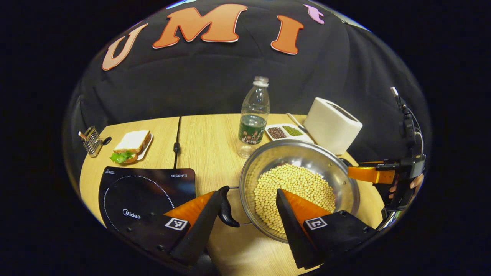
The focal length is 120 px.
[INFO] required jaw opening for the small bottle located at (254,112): 2 in
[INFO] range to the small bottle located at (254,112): 10 in
